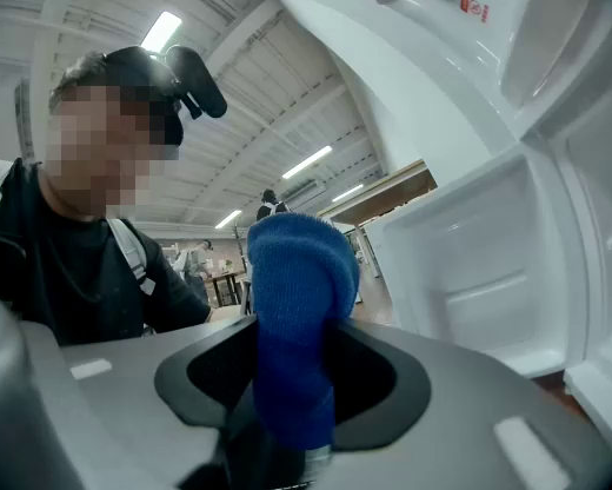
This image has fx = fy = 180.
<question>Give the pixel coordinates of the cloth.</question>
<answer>(297, 311)</answer>
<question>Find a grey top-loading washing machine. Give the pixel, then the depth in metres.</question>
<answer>Grey top-loading washing machine not found.</answer>
